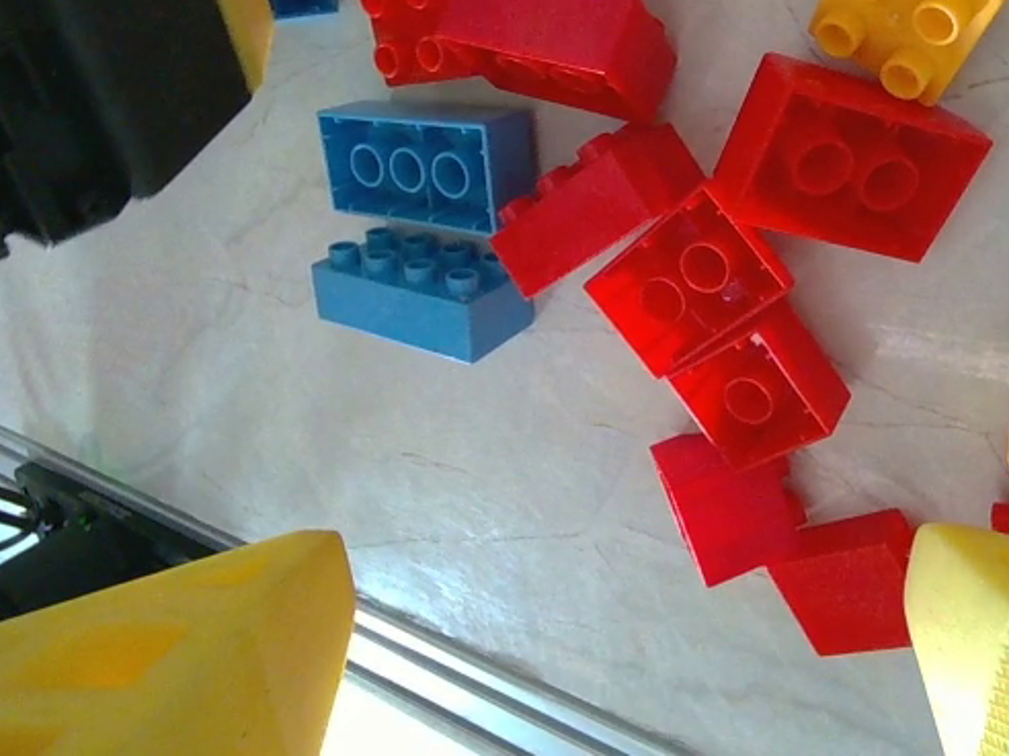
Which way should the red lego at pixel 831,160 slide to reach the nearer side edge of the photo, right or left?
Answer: Right.
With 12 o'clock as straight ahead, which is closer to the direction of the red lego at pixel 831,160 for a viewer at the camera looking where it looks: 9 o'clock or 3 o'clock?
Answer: 3 o'clock.
